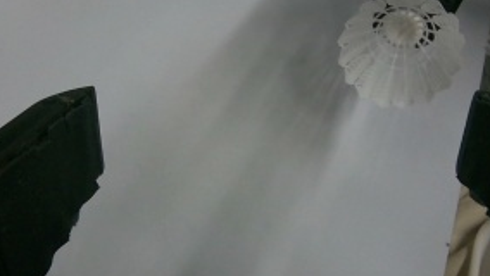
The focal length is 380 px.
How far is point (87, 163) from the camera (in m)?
0.084
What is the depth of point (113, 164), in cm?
25.0
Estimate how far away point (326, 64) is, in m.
0.319
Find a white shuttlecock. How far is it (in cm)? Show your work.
Location: (390, 43)
Opposite edges: (359, 91), (442, 8)
Span in pixels = √((442 - 359)² + (91 - 8)²) = 117 px
Actual span ≈ 6.6 cm
Depth = focal length · actual span / span in pixels = 380 · 6.6 / 117 = 21.4 cm
